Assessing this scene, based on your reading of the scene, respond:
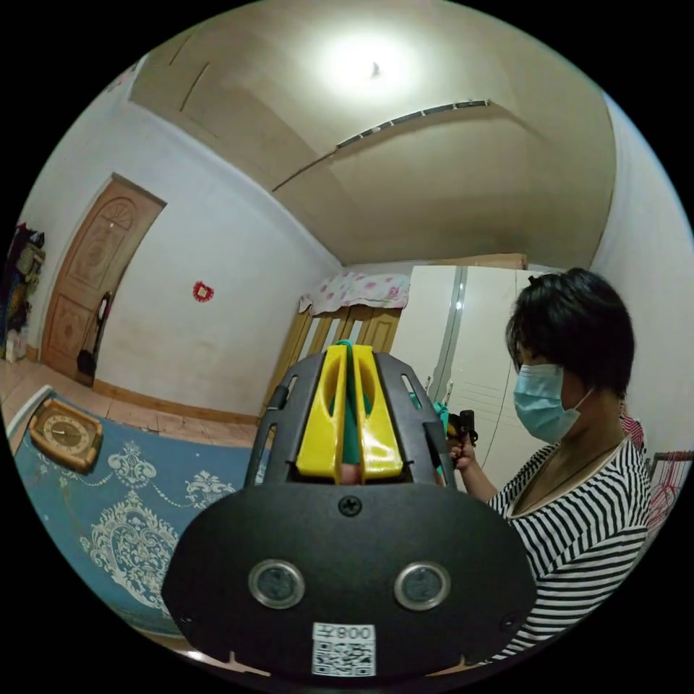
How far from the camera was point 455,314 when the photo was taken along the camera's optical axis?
6.709 feet

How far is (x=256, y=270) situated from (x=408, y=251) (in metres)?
2.602

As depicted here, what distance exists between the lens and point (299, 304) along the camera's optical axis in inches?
147.40

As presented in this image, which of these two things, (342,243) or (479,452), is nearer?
(479,452)

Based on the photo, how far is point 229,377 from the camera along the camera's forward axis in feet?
9.883

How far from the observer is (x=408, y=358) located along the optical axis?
2233 millimetres

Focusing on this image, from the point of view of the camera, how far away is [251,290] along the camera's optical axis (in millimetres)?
2962

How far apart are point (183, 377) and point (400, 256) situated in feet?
13.562

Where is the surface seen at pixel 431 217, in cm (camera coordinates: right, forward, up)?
(114.3, 238.6, 192.3)

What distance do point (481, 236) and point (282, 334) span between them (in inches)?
145.67

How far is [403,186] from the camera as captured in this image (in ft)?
6.656

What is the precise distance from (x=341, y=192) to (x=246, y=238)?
159.5cm

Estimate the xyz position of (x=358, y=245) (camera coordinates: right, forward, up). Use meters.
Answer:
(0.136, 3.494, 2.014)

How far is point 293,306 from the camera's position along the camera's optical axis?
3.651m

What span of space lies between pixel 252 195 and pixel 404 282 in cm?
275.7

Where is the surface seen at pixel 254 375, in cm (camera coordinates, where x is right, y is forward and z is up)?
(-172.1, 339.9, -39.6)

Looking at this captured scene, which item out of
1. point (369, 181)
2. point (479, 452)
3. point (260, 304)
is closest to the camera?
point (479, 452)

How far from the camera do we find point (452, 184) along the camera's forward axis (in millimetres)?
1757

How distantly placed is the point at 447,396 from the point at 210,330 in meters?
3.257

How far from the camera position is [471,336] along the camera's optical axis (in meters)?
1.899

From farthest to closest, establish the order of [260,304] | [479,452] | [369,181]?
[260,304] → [369,181] → [479,452]

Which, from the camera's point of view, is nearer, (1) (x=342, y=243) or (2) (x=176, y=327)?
(2) (x=176, y=327)

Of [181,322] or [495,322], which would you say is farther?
[181,322]
